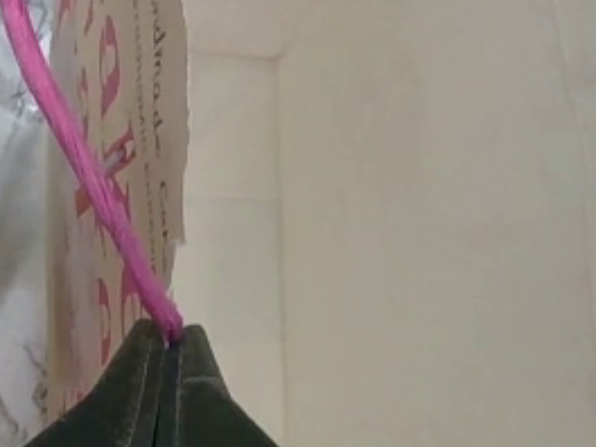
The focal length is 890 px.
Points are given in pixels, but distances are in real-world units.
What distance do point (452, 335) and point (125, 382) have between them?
187mm

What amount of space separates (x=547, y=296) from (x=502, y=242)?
2.3 centimetres

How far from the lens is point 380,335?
320 mm

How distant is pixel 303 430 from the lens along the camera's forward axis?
36.8cm

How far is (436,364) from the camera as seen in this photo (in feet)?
0.948

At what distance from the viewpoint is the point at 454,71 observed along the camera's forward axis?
286mm

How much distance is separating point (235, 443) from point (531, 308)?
0.177 meters

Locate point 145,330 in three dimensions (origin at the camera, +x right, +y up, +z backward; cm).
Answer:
(-2.4, -1.7, -13.5)

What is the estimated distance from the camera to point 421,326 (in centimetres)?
29.8

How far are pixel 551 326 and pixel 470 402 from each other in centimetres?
4.1

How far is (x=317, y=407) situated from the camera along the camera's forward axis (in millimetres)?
359

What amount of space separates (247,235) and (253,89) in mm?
66

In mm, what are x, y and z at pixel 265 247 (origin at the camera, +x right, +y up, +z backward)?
(-15, -11, -394)

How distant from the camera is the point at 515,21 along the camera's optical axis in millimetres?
262

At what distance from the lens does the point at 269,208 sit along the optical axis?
39.6 cm

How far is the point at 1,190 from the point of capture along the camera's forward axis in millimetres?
387

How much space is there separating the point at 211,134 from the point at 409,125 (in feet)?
0.370

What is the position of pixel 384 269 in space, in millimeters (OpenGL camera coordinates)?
(30, -16, -319)
